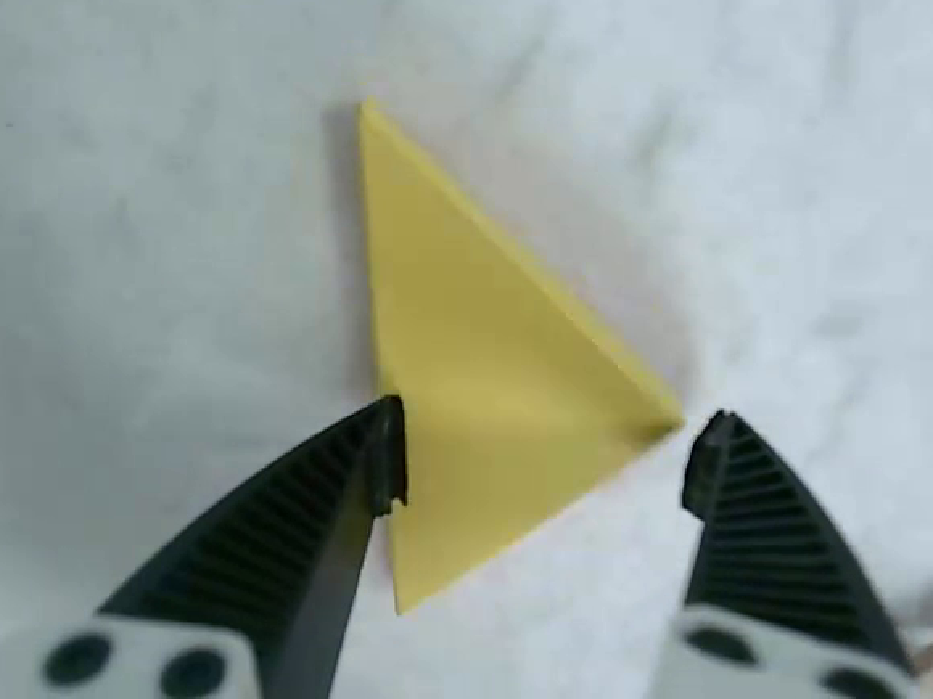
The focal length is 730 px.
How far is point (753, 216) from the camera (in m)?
0.124
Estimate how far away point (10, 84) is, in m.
0.130
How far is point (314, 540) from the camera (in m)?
0.095
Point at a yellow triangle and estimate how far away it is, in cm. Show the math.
Pixel: (531, 405)
Endpoints: (377, 357), (616, 338)
Span in pixels = sqrt((616 - 377)**2 + (357 - 338)**2) = 240 px
Actual span ~ 4.3 cm
Depth = focal length * actual span / span in pixels = 730 * 4.3 / 240 = 13.1 cm
